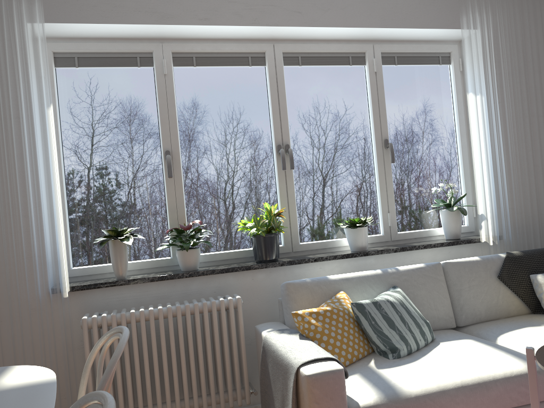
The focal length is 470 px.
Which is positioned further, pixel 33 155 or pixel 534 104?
pixel 534 104

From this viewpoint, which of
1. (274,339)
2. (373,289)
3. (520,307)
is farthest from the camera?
(520,307)

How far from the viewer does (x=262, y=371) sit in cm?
245

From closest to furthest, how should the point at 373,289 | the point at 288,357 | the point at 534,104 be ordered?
the point at 288,357 < the point at 373,289 < the point at 534,104

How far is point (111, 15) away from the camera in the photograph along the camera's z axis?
2.79m

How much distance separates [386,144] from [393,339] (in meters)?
1.58

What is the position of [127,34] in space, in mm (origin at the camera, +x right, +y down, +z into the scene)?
(-908, -1117, 2955)

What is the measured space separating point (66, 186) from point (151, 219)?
21.8 inches

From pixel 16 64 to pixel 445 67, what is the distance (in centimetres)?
297

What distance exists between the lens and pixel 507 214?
335 cm

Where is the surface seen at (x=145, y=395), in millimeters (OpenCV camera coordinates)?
(-746, 1080, 2775)

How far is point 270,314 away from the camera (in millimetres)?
2982

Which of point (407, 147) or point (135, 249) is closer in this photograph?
point (135, 249)

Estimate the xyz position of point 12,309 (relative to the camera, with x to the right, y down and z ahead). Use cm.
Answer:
(-140, 53, 253)

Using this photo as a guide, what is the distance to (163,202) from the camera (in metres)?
3.09

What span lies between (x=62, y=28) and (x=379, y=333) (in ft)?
8.19

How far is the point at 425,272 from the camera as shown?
2.89 metres

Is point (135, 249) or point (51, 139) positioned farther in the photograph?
point (135, 249)

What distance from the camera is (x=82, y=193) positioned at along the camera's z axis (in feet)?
9.71

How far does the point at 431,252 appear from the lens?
3.29 m

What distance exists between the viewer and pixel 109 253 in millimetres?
2990

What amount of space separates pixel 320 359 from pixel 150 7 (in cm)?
226

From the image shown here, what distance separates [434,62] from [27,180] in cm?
295
